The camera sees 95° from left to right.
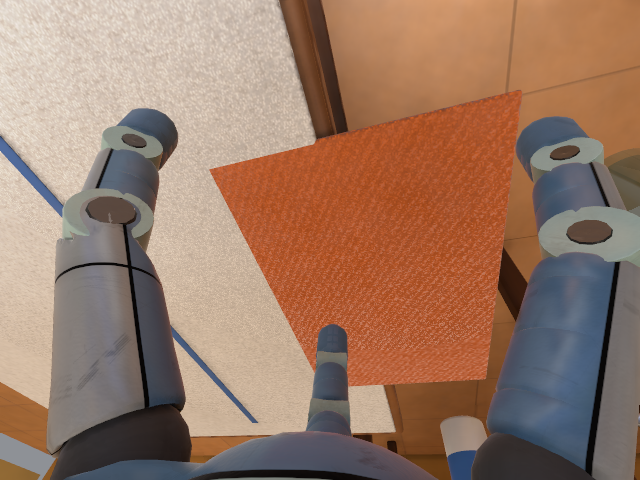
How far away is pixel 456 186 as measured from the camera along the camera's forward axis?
240 mm

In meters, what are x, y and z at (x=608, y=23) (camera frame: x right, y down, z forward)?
(0.483, -0.362, 0.494)

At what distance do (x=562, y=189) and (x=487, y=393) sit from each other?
150.3 centimetres

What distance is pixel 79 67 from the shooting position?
20.7 cm

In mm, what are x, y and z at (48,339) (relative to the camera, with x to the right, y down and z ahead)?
(-400, 147, 435)

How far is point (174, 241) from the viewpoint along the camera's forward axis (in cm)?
29.9

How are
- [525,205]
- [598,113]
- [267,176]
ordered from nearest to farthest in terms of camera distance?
[267,176]
[598,113]
[525,205]

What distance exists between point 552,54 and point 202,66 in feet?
2.059

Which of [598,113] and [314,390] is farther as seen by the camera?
[598,113]

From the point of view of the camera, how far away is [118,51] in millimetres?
199

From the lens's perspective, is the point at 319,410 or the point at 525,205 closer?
the point at 319,410

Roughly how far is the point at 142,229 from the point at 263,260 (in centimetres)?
23.7

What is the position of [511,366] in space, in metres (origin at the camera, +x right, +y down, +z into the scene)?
(0.035, 0.023, 0.054)

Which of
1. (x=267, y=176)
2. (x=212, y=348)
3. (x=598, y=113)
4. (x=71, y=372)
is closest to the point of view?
(x=71, y=372)

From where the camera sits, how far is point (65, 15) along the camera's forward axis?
0.189 metres

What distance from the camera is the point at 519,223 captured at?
739 mm

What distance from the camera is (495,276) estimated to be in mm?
296

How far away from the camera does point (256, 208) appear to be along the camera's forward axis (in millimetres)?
267

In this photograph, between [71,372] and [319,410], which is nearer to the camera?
[71,372]

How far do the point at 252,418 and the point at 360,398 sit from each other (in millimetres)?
220

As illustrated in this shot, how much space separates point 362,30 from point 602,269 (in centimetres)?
60.2

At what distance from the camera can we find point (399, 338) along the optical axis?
0.370 metres

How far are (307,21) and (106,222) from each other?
192 mm
